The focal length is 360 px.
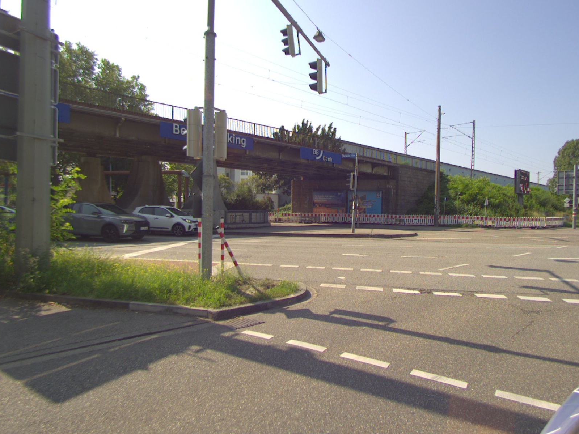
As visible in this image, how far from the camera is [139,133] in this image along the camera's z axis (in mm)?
21771

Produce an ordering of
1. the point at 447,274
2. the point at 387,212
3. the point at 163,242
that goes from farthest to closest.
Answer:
the point at 387,212
the point at 163,242
the point at 447,274

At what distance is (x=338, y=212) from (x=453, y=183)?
14374mm

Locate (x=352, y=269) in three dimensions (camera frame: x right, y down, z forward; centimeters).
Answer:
(154, 123, 868)

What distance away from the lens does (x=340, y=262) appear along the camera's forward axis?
9.82 metres

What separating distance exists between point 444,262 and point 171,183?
5500 centimetres

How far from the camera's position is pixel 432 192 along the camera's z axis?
39.6m

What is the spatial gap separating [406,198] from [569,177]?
54.6ft

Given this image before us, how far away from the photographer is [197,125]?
6394 mm

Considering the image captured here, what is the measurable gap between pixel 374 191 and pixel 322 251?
27.6 m

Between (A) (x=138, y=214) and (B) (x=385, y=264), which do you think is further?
(A) (x=138, y=214)

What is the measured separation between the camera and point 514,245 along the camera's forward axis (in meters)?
14.4

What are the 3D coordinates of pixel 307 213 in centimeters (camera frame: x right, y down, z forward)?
(201, -35, 3861)

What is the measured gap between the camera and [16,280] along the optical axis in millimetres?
6332

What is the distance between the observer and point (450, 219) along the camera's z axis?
3558cm

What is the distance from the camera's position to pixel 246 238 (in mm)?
16770

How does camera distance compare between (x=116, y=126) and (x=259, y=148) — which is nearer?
(x=116, y=126)

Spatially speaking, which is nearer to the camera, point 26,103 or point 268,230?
point 26,103

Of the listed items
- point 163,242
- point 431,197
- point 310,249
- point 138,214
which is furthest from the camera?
point 431,197

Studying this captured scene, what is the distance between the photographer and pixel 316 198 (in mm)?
39775

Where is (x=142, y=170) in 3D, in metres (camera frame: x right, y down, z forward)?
(-10.01, -3.05, 24.75)

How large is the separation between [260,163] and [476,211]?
2239cm

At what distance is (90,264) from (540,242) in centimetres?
1736
